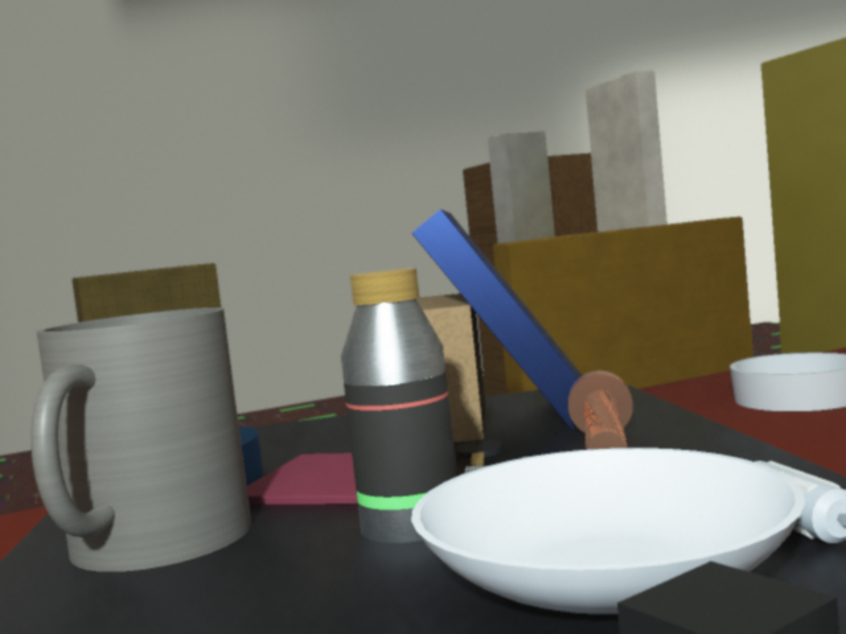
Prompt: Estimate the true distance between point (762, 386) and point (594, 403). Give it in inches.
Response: about 5.2 inches

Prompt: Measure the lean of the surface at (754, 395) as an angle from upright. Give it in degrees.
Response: about 4 degrees

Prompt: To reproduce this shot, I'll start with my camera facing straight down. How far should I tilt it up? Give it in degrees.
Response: about 85 degrees

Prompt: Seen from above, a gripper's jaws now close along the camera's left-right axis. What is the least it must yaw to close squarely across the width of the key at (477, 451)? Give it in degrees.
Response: about 6 degrees

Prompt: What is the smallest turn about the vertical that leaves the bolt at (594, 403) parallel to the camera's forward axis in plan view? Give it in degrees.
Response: about 10 degrees

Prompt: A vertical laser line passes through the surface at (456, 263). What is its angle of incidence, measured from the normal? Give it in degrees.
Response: about 90 degrees

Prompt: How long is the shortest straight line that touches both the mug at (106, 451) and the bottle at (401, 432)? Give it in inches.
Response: about 2.2 inches

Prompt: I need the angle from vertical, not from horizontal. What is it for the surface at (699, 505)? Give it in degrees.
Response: about 50 degrees

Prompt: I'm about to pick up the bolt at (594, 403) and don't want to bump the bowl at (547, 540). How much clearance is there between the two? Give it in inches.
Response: about 1.6 inches

